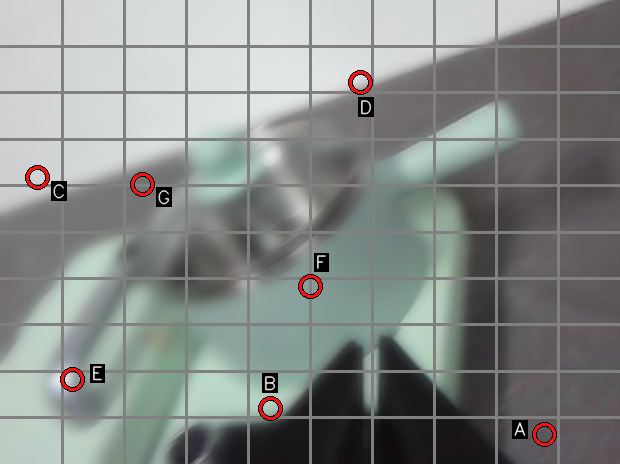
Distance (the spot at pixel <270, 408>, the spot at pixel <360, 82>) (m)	0.506
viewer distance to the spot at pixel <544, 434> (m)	0.366
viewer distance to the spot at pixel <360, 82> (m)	0.817
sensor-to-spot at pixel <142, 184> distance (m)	0.917
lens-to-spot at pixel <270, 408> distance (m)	0.405
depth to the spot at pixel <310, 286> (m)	0.363
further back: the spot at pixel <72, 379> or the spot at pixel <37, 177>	spot at pixel <37, 177>
